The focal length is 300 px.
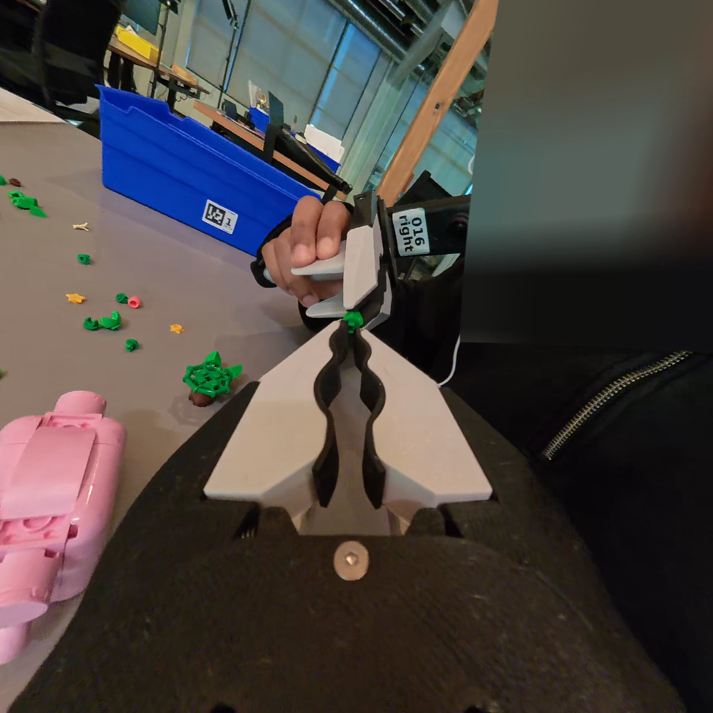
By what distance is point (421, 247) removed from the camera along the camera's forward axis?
10.67 inches

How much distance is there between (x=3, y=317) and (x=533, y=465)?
34.5 cm

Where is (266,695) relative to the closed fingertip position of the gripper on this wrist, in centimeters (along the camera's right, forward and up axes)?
(-1.1, -11.5, -5.7)

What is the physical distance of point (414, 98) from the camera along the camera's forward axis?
4748mm

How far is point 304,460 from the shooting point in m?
0.07

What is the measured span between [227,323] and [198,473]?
0.25 metres

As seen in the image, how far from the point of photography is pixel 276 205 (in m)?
0.41

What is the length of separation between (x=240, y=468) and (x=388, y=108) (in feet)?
20.80

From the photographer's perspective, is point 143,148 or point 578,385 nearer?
point 578,385

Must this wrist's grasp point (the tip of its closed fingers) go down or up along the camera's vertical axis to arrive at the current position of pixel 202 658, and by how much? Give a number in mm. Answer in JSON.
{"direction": "down", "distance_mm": 55}

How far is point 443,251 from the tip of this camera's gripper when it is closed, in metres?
0.16

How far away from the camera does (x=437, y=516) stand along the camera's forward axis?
60 millimetres

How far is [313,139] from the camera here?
2.28 metres

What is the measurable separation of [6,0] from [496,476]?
2.79 m

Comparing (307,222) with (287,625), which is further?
(307,222)

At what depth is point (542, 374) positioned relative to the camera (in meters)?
0.22

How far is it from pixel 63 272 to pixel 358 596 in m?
0.31

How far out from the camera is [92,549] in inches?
3.83

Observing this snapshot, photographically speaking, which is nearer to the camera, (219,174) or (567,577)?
(567,577)

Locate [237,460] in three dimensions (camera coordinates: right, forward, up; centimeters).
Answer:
(-2.8, 7.1, -2.5)

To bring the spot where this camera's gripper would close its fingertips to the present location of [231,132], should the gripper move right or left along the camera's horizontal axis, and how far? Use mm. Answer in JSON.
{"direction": "left", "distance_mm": 566}

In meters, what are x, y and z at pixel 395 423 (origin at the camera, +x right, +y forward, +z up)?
(0.011, 0.082, -0.018)

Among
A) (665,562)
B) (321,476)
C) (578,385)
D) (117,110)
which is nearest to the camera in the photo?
(321,476)

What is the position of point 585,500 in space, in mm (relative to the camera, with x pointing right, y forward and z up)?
(130, 170, -82)

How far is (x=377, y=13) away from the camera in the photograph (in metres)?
4.15

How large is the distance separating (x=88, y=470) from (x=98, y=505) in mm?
13

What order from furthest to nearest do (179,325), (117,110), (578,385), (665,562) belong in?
(117,110) > (179,325) > (578,385) > (665,562)
